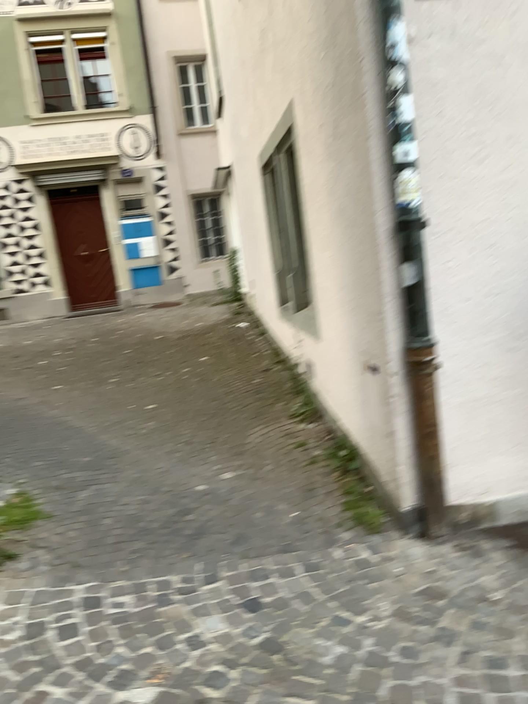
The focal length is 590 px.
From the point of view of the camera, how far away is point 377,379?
2.97 m

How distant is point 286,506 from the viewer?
10.4ft

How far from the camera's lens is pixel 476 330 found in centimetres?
272

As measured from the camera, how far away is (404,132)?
246cm

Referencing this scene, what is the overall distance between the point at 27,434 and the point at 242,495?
7.57 feet

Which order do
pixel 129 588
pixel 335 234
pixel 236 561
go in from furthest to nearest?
pixel 335 234 > pixel 236 561 > pixel 129 588

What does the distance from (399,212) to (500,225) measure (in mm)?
514

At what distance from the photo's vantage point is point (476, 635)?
206 cm

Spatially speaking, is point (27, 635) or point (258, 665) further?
point (27, 635)

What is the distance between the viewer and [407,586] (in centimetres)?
238

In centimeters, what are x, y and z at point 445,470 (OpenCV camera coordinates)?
(86, 57, 282)

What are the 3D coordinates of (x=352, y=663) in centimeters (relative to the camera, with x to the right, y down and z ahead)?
(29, 105, 197)

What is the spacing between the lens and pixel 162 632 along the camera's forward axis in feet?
7.16

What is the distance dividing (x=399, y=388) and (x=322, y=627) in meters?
1.08

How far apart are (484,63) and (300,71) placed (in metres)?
1.47

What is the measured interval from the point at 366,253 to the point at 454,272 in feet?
1.38

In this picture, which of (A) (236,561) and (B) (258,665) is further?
(A) (236,561)

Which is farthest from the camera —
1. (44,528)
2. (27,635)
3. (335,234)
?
(335,234)

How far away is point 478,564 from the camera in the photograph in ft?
8.22

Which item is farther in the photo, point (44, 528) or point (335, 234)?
point (335, 234)

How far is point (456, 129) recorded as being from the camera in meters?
2.58

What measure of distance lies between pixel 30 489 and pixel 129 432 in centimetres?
118

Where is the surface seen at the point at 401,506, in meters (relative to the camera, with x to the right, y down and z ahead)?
(0.66, 0.76, 2.86)
